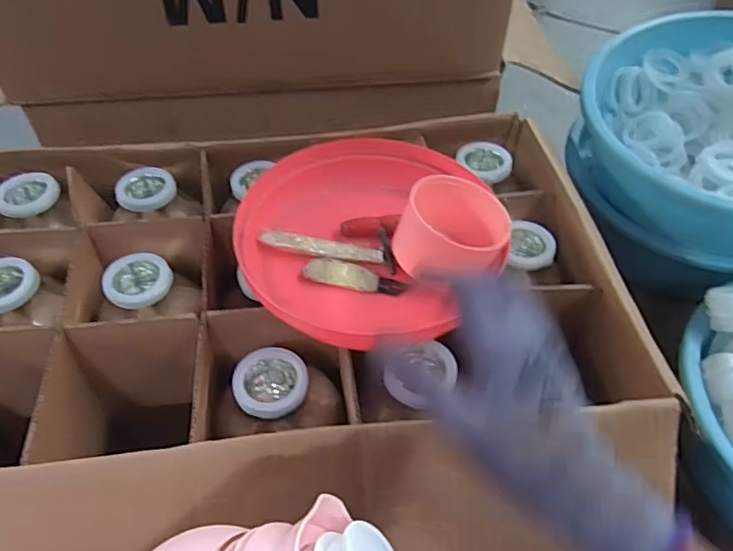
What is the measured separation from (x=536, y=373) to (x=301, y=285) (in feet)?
0.86

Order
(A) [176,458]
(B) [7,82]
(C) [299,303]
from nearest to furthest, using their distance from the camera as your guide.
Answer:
1. (A) [176,458]
2. (C) [299,303]
3. (B) [7,82]

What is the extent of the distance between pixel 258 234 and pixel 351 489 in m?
0.23

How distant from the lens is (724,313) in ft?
2.01

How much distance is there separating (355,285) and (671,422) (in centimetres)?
26.3

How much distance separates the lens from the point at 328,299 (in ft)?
1.63

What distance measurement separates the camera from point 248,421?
1.533ft

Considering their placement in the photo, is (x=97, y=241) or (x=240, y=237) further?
(x=97, y=241)

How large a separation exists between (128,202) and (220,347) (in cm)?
19.4

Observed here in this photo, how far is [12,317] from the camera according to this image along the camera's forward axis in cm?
50.6

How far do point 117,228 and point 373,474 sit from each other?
33.8cm

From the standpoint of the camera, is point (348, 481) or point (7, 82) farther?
point (7, 82)

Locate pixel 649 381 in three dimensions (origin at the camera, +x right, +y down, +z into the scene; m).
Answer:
(0.219, 0.082, 0.452)

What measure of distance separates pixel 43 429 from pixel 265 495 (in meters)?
0.18

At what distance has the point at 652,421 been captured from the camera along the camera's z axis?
16.85 inches

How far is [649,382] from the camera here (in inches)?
17.82

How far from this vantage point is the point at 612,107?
0.79m

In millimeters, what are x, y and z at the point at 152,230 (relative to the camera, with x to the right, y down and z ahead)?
(-209, -44, 566)

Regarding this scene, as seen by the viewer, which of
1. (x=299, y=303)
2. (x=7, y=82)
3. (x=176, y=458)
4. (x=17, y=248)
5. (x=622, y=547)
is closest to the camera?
(x=622, y=547)

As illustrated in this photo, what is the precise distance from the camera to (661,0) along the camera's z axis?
2101mm

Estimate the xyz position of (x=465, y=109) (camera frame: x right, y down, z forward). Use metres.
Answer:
(0.124, -0.207, 0.731)

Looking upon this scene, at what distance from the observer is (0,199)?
0.57 m
